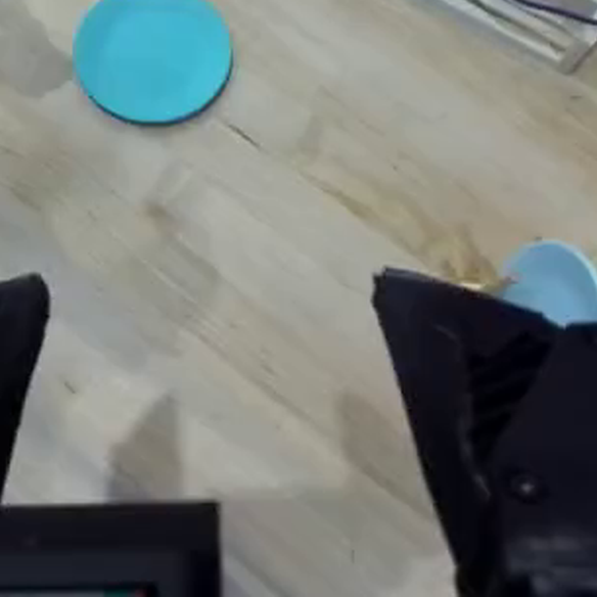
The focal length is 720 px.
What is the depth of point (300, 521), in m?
0.441
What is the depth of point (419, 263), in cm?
49.0
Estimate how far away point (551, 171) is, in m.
0.512
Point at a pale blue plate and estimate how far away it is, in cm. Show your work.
Location: (151, 55)
Endpoints: (75, 53), (231, 53)
Size in the image = 231 − 75 = 156 px
Physical size ≈ 11.4 cm
Depth = focal length × physical size ÷ size in the image = 720 × 11.4 ÷ 156 = 52.6 cm
